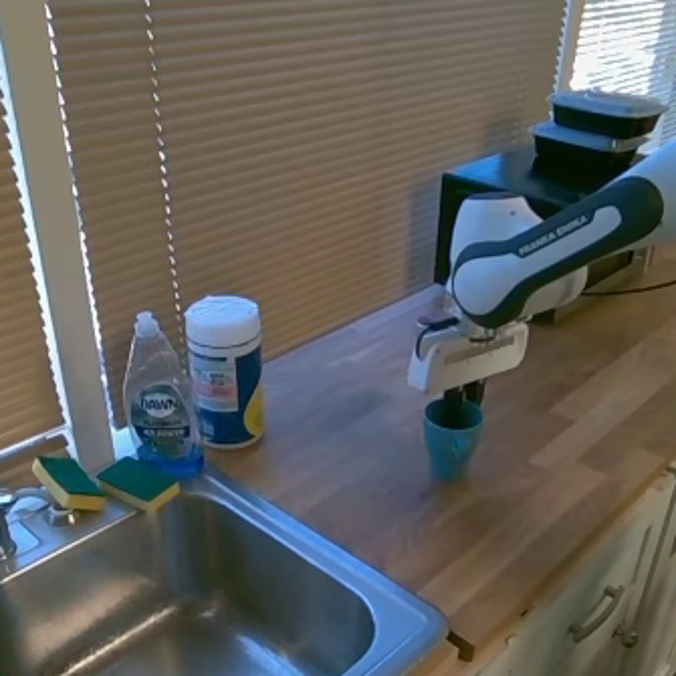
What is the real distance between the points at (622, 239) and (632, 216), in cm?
2.3
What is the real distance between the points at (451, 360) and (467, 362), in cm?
3.0
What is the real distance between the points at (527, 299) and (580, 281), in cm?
10.3
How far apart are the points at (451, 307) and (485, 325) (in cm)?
13.1
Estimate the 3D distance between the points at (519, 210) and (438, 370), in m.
0.222
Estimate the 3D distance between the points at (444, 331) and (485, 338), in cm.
5.8
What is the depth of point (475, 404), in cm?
113.8
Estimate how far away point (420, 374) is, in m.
1.049
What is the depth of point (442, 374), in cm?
106.1
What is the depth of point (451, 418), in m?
1.130
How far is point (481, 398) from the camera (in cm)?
114.1
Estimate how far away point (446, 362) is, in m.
1.057
